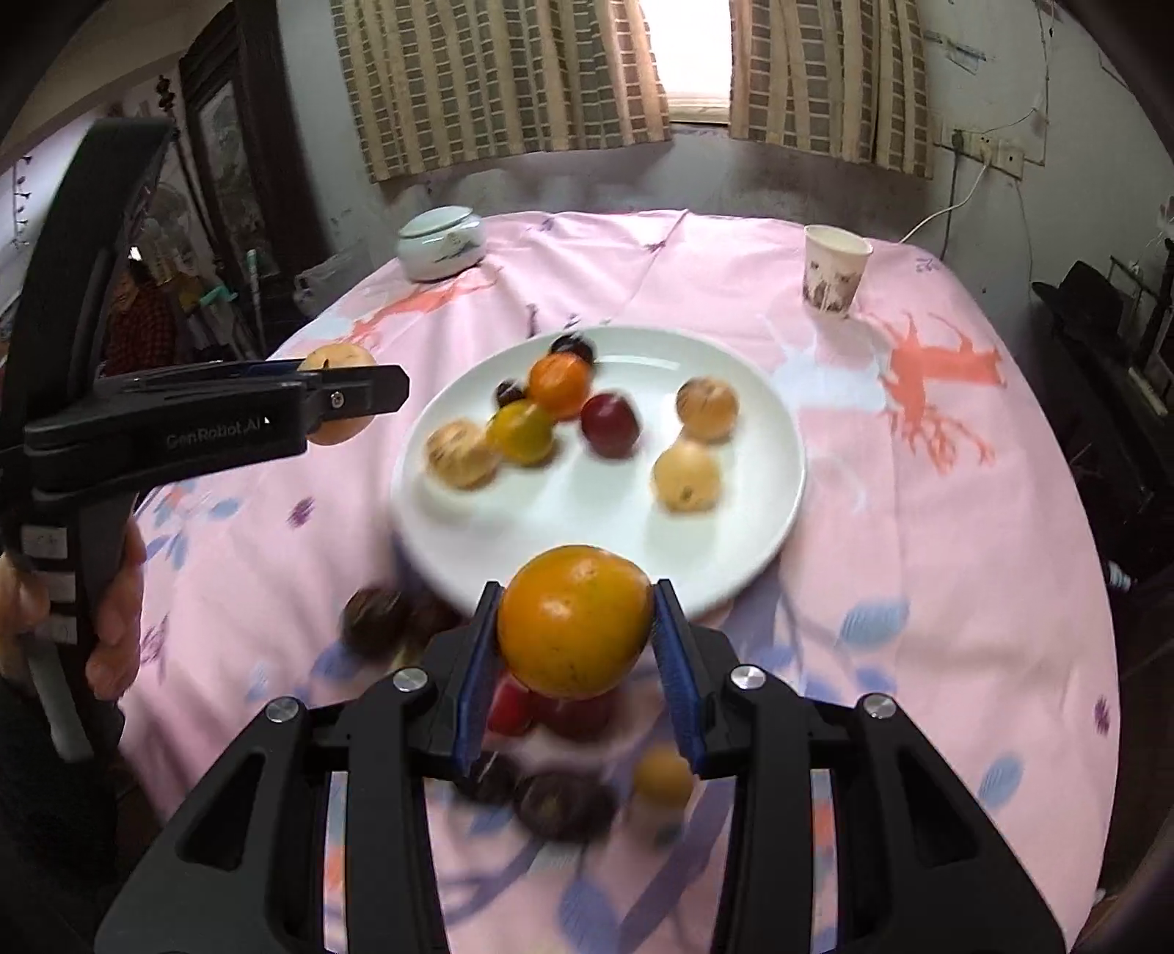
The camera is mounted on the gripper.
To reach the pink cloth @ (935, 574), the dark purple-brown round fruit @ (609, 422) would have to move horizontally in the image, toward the right.
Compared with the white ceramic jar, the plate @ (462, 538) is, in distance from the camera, closer.
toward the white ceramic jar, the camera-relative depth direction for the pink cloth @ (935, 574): farther
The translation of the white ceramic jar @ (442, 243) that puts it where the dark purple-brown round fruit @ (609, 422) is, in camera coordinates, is 8 in right, 11 in down and 10 in back.
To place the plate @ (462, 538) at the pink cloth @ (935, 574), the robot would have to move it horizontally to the right in the image.
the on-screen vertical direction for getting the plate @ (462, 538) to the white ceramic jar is up
